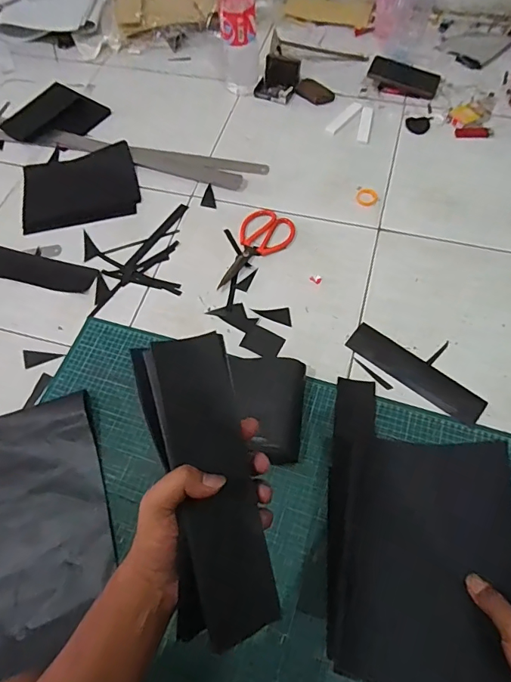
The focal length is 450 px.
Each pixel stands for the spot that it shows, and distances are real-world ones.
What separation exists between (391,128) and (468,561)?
91.9cm

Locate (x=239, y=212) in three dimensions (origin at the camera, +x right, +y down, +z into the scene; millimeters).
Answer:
(-34, -268, 931)

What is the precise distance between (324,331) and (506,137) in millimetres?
647

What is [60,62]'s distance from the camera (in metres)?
1.25

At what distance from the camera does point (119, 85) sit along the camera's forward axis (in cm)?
116.6

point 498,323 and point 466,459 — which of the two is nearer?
point 466,459

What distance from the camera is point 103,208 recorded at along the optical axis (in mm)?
961

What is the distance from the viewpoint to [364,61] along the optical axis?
1154 millimetres

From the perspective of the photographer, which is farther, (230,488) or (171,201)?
(171,201)

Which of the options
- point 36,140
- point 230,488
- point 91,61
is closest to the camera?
point 230,488

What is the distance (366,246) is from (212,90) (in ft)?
2.03

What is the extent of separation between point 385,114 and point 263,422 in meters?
0.81

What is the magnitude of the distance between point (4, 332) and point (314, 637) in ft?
2.33

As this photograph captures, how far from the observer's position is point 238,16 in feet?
3.16

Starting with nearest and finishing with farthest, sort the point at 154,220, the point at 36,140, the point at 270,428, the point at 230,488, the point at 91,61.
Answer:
the point at 230,488, the point at 270,428, the point at 154,220, the point at 36,140, the point at 91,61

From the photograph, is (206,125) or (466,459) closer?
(466,459)

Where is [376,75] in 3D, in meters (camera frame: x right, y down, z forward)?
(0.302, -0.661, 1.112)

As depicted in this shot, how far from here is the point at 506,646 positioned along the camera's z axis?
1.226ft

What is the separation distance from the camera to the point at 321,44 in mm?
1203

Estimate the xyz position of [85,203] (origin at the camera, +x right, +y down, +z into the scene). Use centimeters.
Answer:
(-37.1, -30.1, 97.4)

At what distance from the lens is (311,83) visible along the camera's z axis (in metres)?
1.12

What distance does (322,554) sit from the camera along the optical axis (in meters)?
0.63

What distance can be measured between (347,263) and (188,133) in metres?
0.53
